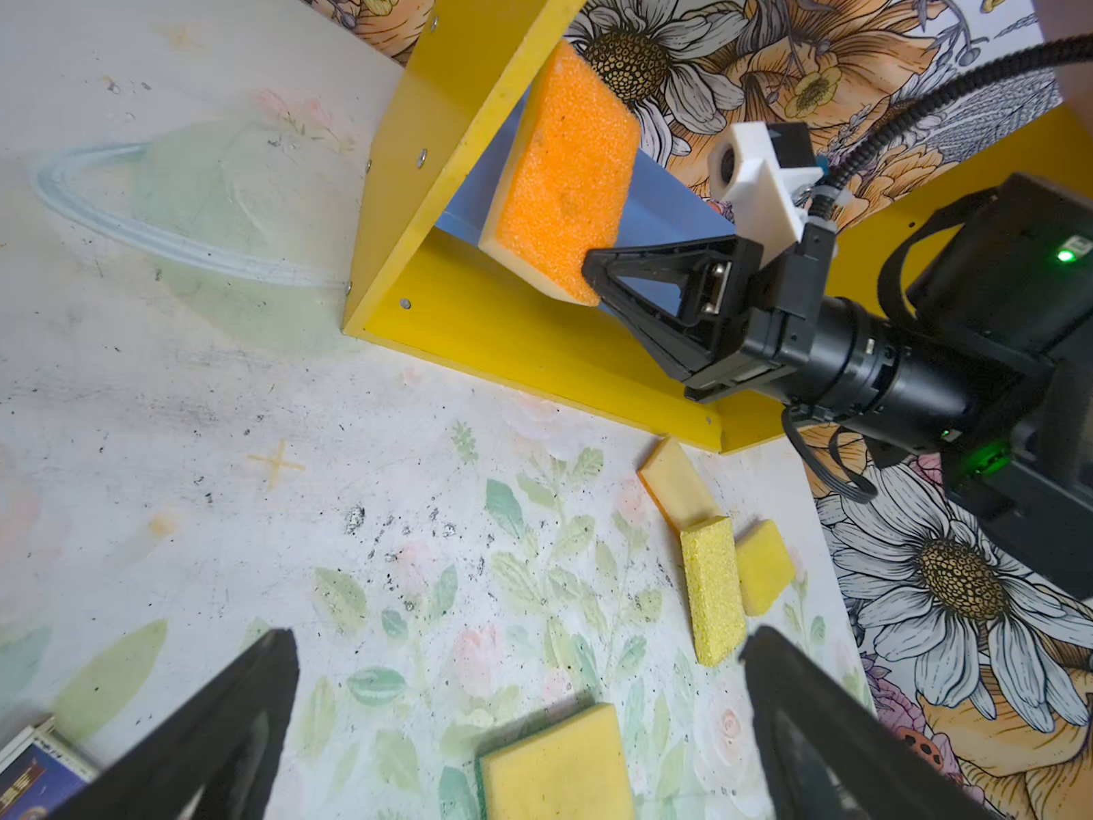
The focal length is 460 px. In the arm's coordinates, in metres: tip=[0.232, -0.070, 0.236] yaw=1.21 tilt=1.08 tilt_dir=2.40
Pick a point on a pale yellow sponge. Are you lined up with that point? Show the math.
Pale yellow sponge: at (556, 775)
Spot straight below the gripper: (284, 661)
Error right in the picture ≈ 0.179 m
Error up in the picture ≈ -0.064 m
Picture right, in the arm's axes = (cos(yaw), sin(yaw)) = (cos(1.21), sin(1.21)) = (0.353, 0.936)
Picture up, in the arm's axes = (-sin(yaw), cos(yaw)) = (-0.936, 0.353)
Move = error right × picture right + error up × picture up = 0.179 × (0.353, 0.936) + (-0.064) × (-0.936, 0.353) = (0.123, 0.145) m
Goal = tip + move = (0.232, -0.070) + (0.123, 0.145) = (0.355, 0.075) m
Length of the move = √(0.123² + 0.145²) = 0.190 m
Lined up (within 0.02 m)? 0.190 ≥ 0.02, so no
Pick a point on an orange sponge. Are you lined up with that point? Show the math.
Orange sponge: at (565, 180)
Spot straight below the gripper: (284, 661)
Error right in the picture ≈ 0.053 m
Error up in the picture ≈ 0.208 m
Picture right, in the arm's axes = (cos(yaw), sin(yaw)) = (cos(1.21), sin(1.21)) = (0.353, 0.936)
Picture up, in the arm's axes = (-sin(yaw), cos(yaw)) = (-0.936, 0.353)
Move = error right × picture right + error up × picture up = 0.053 × (0.353, 0.936) + 0.208 × (-0.936, 0.353) = (-0.176, 0.123) m
Goal = tip + move = (0.232, -0.070) + (-0.176, 0.123) = (0.056, 0.053) m
Length of the move = √((-0.176)² + 0.123²) = 0.215 m
Lined up (within 0.02 m)? 0.215 ≥ 0.02, so no
